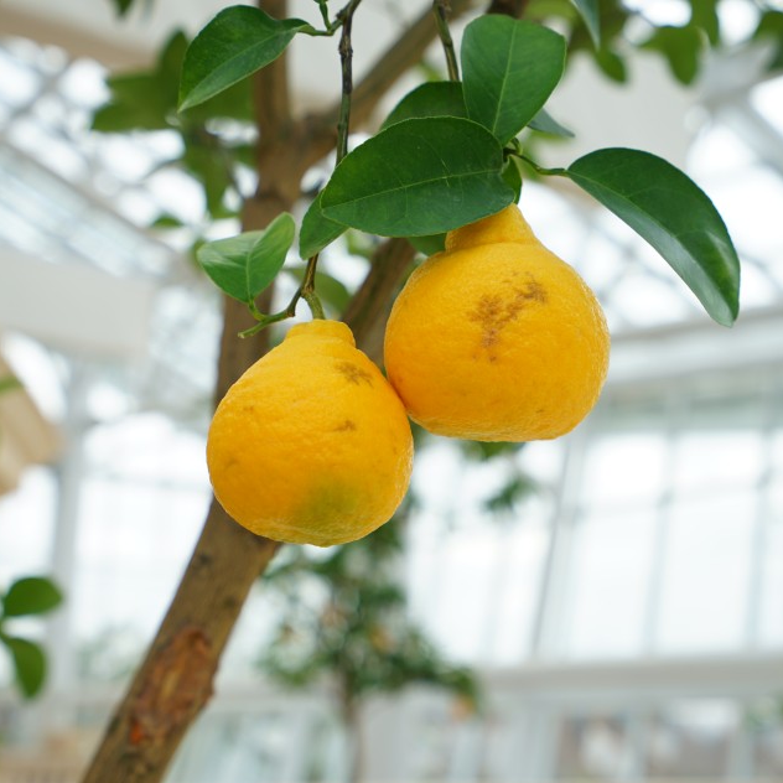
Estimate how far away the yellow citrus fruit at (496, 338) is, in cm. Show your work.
Opposite edges: (509, 205), (507, 442)
Real size ≈ 10.1 cm
Size in the image = √((509 - 507)² + (442 - 205)²) = 237 px
Focal length ≈ 1230 px
Distance = focal length × real size / size in the image = 1230 × 10.1 / 237 = 52.4 cm
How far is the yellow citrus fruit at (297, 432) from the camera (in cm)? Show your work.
Opposite edges: (313, 319), (313, 546)
Real size ≈ 9.5 cm
Size in the image = 546 - 319 = 227 px
Distance = focal length × real size / size in the image = 1230 × 9.5 / 227 = 51.5 cm
